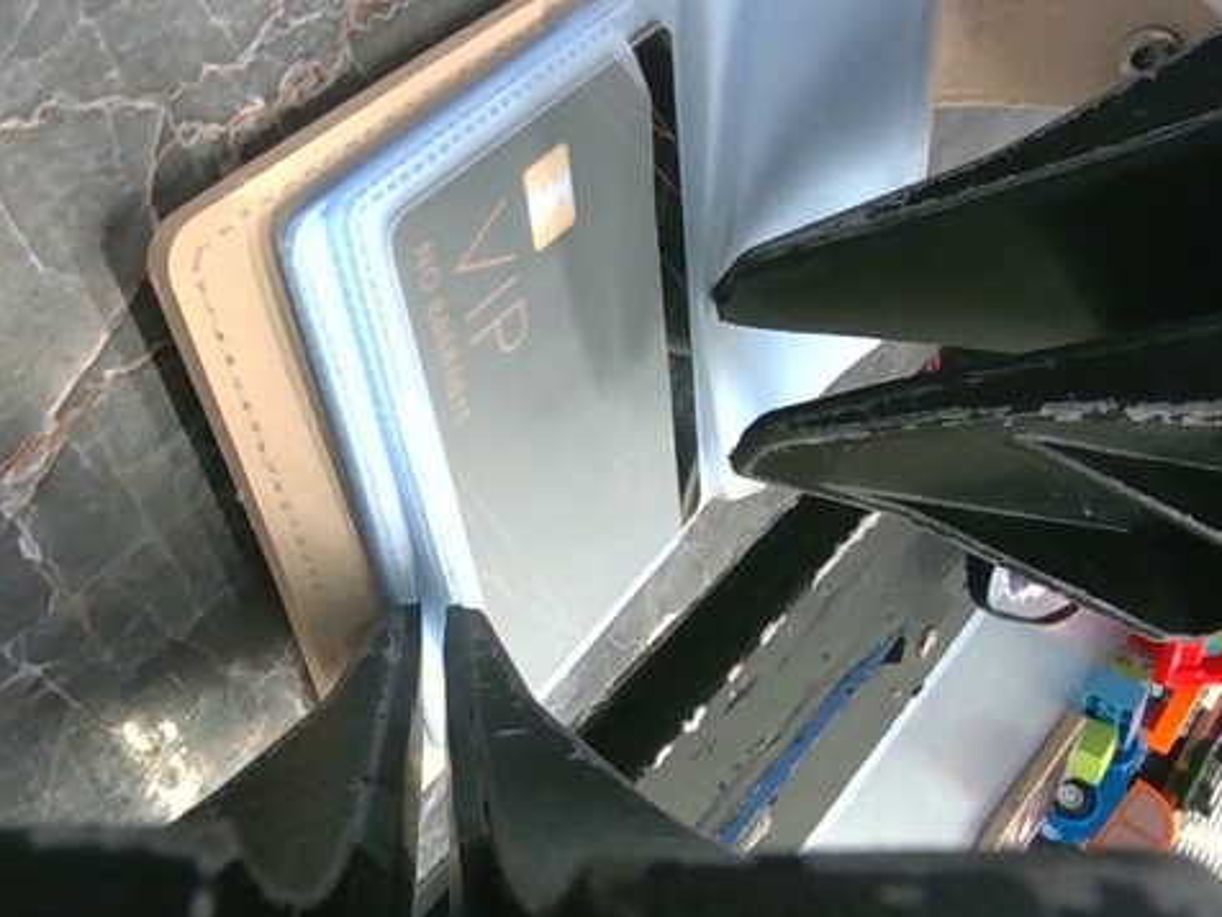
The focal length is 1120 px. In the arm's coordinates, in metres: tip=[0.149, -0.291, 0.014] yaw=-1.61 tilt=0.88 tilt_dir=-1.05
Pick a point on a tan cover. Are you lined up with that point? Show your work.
Tan cover: pixel (214, 260)
Going straight down, the gripper lands at: (386, 610)
Gap right in the image ≈ -0.028 m
Gap up in the image ≈ 0.055 m
Image right, in the arm's axes = (cos(yaw), sin(yaw)) = (cos(-1.61), sin(-1.61)) = (-0.039, -0.999)
Image up, in the arm's axes = (-sin(yaw), cos(yaw)) = (0.999, -0.039)
Move = gap right · image right + gap up · image up = -0.028 · (-0.039, -0.999) + 0.055 · (0.999, -0.039) = (0.056, 0.026) m
New position = tip + move = (0.149, -0.291) + (0.056, 0.026) = (0.205, -0.265) m
Length of the move = √(0.056² + 0.026²) = 0.062 m
Lined up (within 0.02 m)? 0.062 ≥ 0.02, so no
